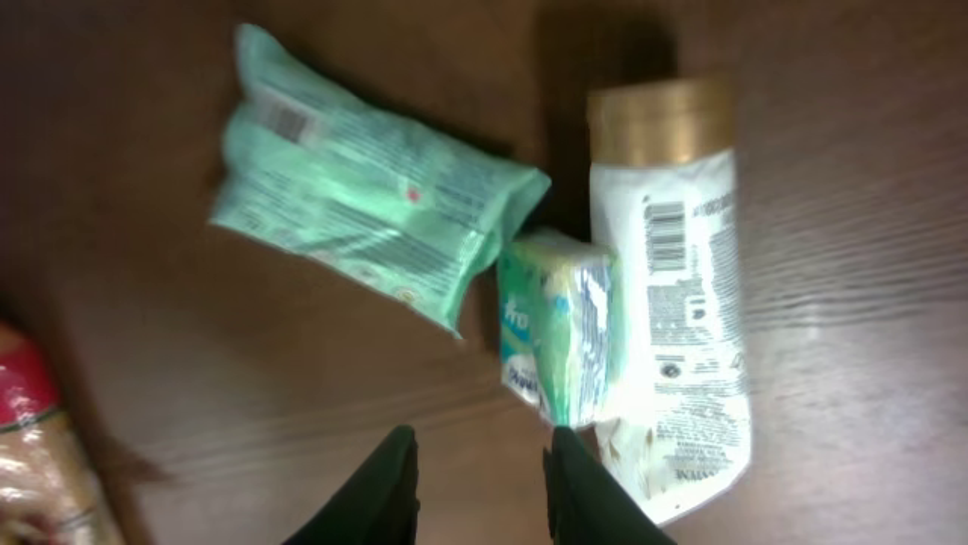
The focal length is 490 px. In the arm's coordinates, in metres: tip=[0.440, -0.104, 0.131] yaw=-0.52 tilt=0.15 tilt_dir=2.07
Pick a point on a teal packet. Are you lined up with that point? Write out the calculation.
Teal packet: at (555, 271)
Going straight down, the gripper lands at: (515, 264)
Offset right in the image ≈ 0.016 m
Offset up in the image ≈ 0.003 m
Image right, in the arm's axes = (cos(yaw), sin(yaw)) = (cos(-0.52), sin(-0.52)) = (0.868, -0.497)
Image up, in the arm's axes = (-sin(yaw), cos(yaw)) = (0.497, 0.868)
Move = offset right × image right + offset up × image up = 0.016 × (0.868, -0.497) + 0.003 × (0.497, 0.868) = (0.015, -0.005) m
Goal = tip + move = (0.440, -0.104) + (0.015, -0.005) = (0.455, -0.109) m
Distance to move = √(0.015² + (-0.005)²) = 0.016 m
Lined up (within 0.02 m)? 0.016 < 0.02, so yes
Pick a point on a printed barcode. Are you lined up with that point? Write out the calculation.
Printed barcode: at (663, 212)
Going straight down, the gripper lands at: (515, 264)
Offset right in the image ≈ 0.052 m
Offset up in the image ≈ 0.026 m
Image right, in the arm's axes = (cos(yaw), sin(yaw)) = (cos(-0.52), sin(-0.52)) = (0.868, -0.497)
Image up, in the arm's axes = (-sin(yaw), cos(yaw)) = (0.497, 0.868)
Move = offset right × image right + offset up × image up = 0.052 × (0.868, -0.497) + 0.026 × (0.497, 0.868) = (0.058, -0.003) m
Goal = tip + move = (0.440, -0.104) + (0.058, -0.003) = (0.498, -0.107) m
Distance to move = √(0.058² + (-0.003)²) = 0.058 m
Lined up (within 0.02 m)? 0.058 ≥ 0.02, so no
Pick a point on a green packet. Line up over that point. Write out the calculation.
Green packet: at (357, 189)
Going straight down, the gripper lands at: (515, 264)
Offset right in the image ≈ -0.063 m
Offset up in the image ≈ 0.029 m
Image right, in the arm's axes = (cos(yaw), sin(yaw)) = (cos(-0.52), sin(-0.52)) = (0.868, -0.497)
Image up, in the arm's axes = (-sin(yaw), cos(yaw)) = (0.497, 0.868)
Move = offset right × image right + offset up × image up = -0.063 × (0.868, -0.497) + 0.029 × (0.497, 0.868) = (-0.040, 0.056) m
Goal = tip + move = (0.440, -0.104) + (-0.040, 0.056) = (0.400, -0.048) m
Distance to move = √((-0.040)² + 0.056²) = 0.069 m
Lined up before the move (within 0.02 m)? 0.069 ≥ 0.02, so no
